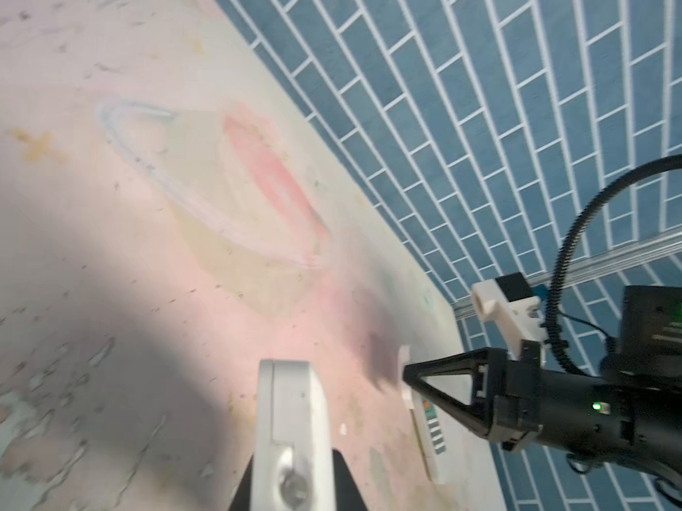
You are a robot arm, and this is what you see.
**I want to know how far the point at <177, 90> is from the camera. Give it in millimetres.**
270 millimetres

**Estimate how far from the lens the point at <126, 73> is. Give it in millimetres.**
226 millimetres

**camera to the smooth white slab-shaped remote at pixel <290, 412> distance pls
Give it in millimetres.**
71 millimetres

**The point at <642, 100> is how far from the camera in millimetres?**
564 millimetres

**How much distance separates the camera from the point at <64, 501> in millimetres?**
109 millimetres

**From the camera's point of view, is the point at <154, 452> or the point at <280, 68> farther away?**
the point at <280, 68>

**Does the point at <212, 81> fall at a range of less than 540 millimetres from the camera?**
yes

